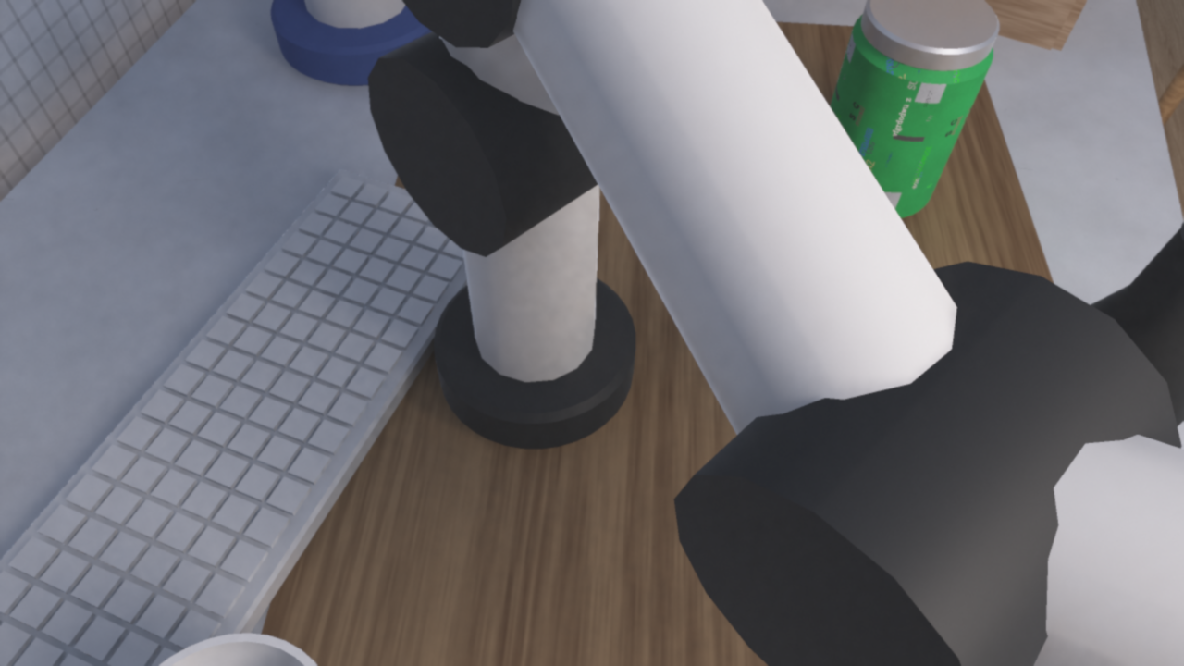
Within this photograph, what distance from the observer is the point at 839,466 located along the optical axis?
187 millimetres

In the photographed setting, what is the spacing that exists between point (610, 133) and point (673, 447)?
0.926 ft

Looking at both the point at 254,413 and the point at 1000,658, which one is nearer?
the point at 1000,658

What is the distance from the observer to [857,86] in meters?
0.53

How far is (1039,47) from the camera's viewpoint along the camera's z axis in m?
0.73

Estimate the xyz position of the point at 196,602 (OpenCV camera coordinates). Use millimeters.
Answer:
(-188, 128, 412)

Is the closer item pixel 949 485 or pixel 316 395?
pixel 949 485

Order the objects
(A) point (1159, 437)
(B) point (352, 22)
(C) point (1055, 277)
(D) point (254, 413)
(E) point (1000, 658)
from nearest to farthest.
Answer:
(E) point (1000, 658) → (A) point (1159, 437) → (D) point (254, 413) → (C) point (1055, 277) → (B) point (352, 22)

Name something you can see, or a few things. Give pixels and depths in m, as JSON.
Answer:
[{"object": "jar", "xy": [912, 89], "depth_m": 0.509}]

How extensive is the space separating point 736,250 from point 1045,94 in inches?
23.62

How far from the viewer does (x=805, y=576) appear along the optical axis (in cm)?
19.8

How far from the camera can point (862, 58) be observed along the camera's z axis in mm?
521

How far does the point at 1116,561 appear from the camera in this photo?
18.1 centimetres

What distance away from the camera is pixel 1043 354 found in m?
0.20

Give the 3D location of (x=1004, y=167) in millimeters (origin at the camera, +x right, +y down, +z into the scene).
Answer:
(302, -121, 636)

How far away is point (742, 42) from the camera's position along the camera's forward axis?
0.23m

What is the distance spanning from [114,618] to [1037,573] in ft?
1.31

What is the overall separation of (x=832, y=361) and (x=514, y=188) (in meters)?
0.16
